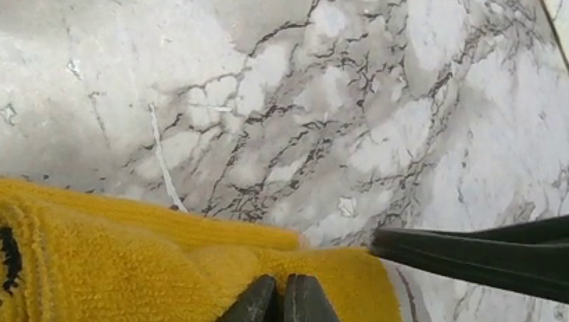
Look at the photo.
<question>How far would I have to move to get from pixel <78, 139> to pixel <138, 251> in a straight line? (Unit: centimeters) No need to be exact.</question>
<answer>About 5cm</answer>
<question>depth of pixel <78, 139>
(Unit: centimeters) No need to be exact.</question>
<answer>About 15cm</answer>
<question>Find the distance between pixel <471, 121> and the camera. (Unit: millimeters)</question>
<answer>About 325mm</answer>
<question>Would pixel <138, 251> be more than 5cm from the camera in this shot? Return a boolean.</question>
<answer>True</answer>
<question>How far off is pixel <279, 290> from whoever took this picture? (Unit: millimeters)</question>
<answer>About 143mm</answer>
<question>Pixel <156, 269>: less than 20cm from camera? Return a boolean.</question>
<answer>True</answer>
